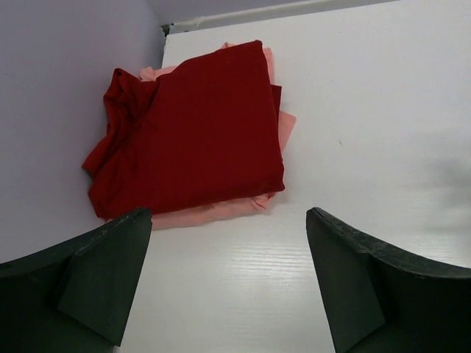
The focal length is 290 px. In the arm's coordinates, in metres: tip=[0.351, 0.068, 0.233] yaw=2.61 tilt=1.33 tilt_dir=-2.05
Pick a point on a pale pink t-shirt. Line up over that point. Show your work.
Pale pink t-shirt: pixel (231, 209)
Where the gripper would land: (272, 268)
Offset right in the image ≈ -0.043 m
Offset up in the image ≈ 0.069 m
Image right, in the arm's axes = (cos(yaw), sin(yaw)) = (cos(2.61), sin(2.61)) = (-0.862, 0.507)
Image up, in the arm's axes = (-sin(yaw), cos(yaw)) = (-0.507, -0.862)
Move = offset right × image right + offset up × image up = -0.043 × (-0.862, 0.507) + 0.069 × (-0.507, -0.862) = (0.002, -0.081) m
Target = tip + move = (0.351, 0.068) + (0.002, -0.081) = (0.353, -0.013) m
Distance to move = √(0.002² + (-0.081)²) = 0.081 m
Lined up already (within 0.02 m)? 0.081 ≥ 0.02, so no
